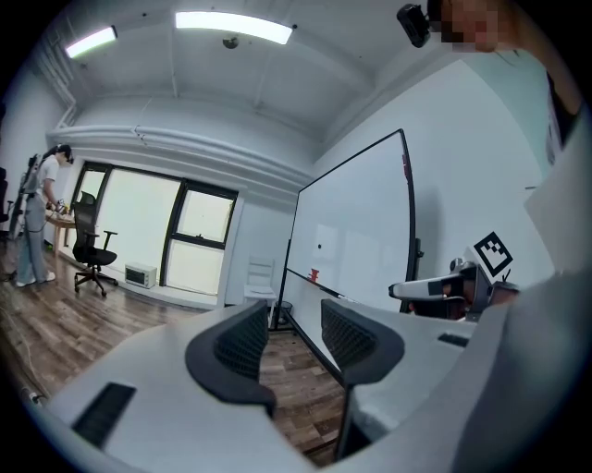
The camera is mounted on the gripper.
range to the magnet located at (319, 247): 103cm
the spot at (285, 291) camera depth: 220cm
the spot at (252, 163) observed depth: 170cm
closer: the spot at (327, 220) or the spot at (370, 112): the spot at (327, 220)
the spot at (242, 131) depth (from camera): 182cm
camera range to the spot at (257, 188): 205cm
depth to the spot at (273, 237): 210cm
